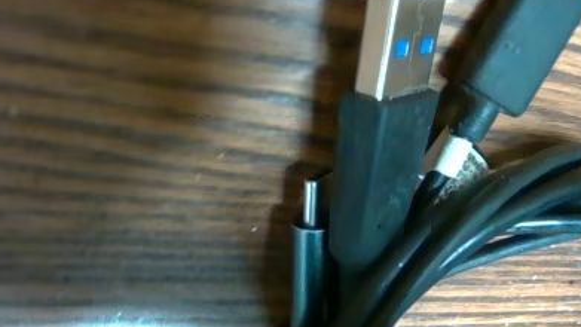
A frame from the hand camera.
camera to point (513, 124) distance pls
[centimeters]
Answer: 8.3 centimeters.
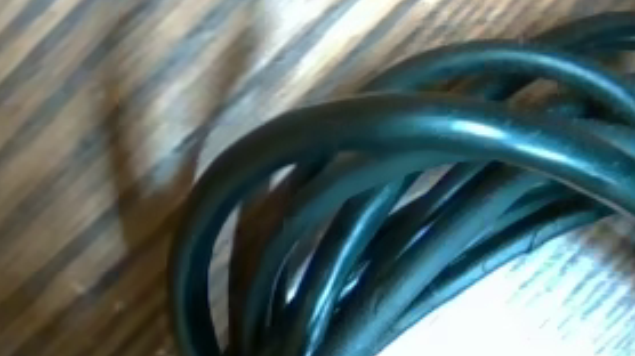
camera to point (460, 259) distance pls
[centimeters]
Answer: 10.5 centimeters.
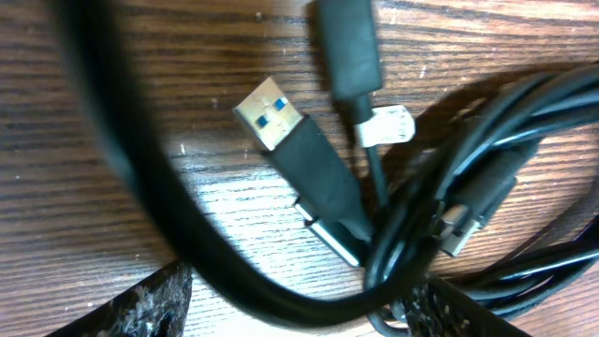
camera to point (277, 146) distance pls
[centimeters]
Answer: 7.9 centimeters.
